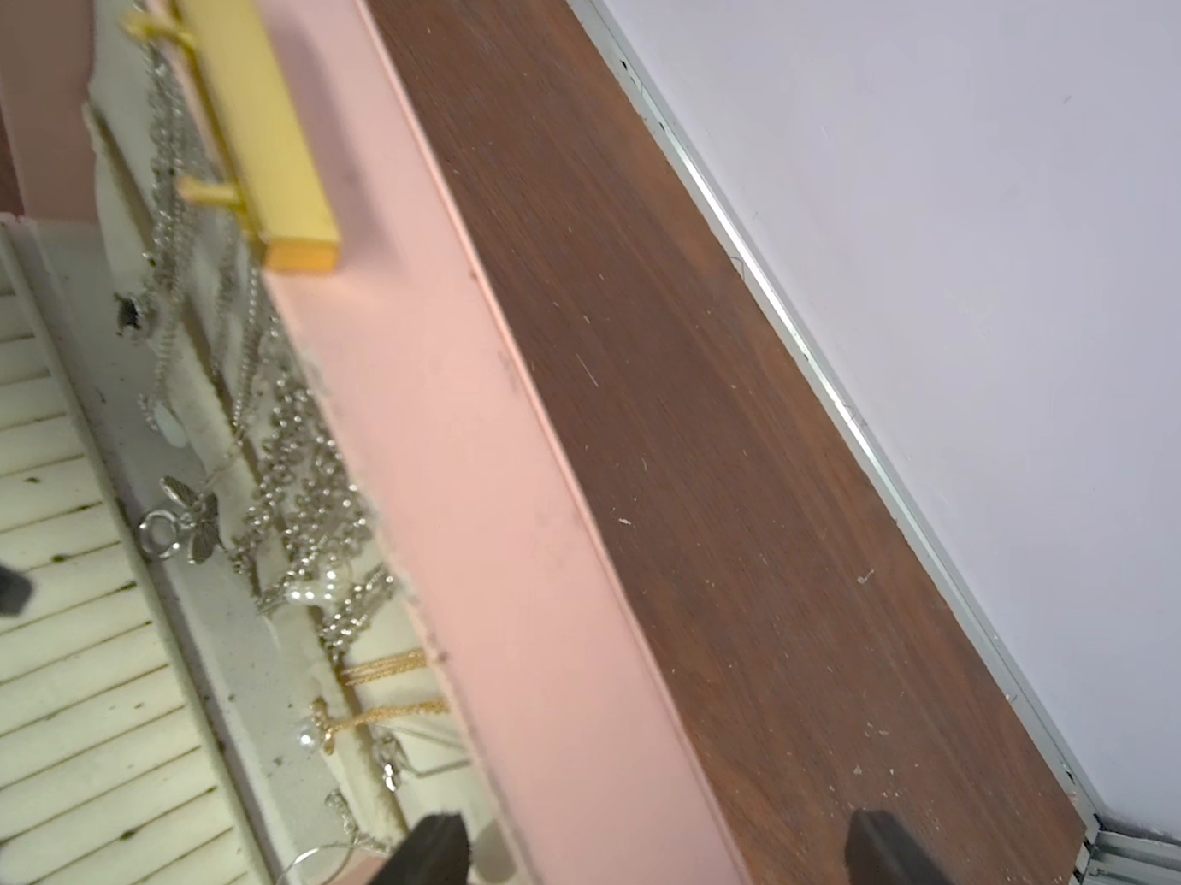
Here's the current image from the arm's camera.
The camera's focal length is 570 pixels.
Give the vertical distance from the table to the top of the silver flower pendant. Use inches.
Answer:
2.8
